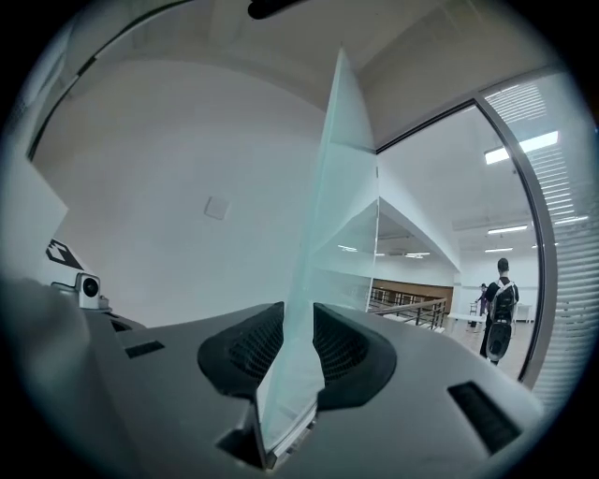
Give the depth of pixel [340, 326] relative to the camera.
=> Around 79 millimeters
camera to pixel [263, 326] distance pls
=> Around 80 millimeters
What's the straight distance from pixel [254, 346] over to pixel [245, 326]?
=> Around 16 millimeters
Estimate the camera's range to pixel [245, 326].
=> Around 69 millimeters
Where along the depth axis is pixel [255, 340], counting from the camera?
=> Around 72 millimeters
